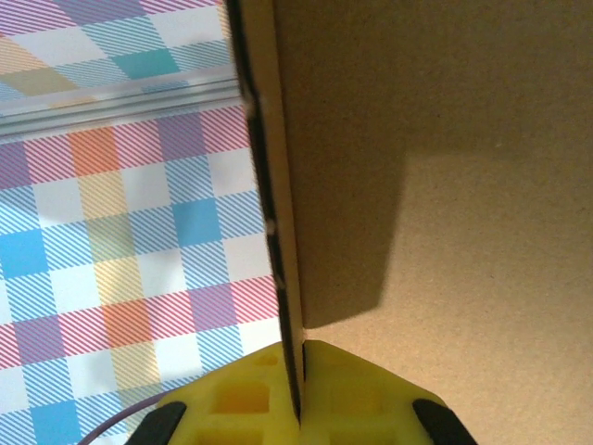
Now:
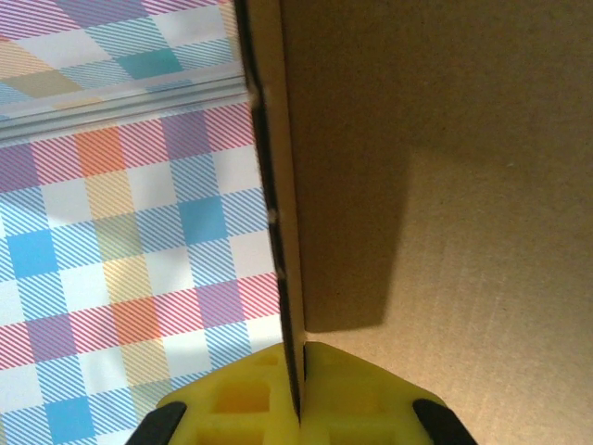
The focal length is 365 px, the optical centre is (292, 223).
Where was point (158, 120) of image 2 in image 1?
[154, 120]
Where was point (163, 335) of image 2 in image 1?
[154, 338]
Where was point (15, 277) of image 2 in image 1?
[3, 277]
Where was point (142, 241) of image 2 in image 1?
[134, 242]
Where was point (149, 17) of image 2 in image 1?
[146, 16]
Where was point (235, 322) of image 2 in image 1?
[228, 325]
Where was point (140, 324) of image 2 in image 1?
[131, 327]
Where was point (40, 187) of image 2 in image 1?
[32, 186]
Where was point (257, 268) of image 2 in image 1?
[251, 271]
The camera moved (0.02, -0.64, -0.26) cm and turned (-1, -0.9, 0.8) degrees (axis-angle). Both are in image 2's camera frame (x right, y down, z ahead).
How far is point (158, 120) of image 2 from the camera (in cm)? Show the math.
In image 1: (154, 120)
Lens distortion: small
Corrected for the turn = (154, 120) rotated by (1, 0.9, -0.8) degrees = (158, 116)
Parallax in y = 116 - 120 = -4 px, too small to triangulate
Depth ≈ 72.8 cm
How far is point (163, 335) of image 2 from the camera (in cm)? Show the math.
In image 1: (154, 338)
Lens distortion: small
Corrected for the turn = (154, 338) rotated by (1, 0.9, -0.8) degrees = (163, 332)
Parallax in y = 332 - 335 = -3 px, too small to triangulate
Depth ≈ 74.1 cm
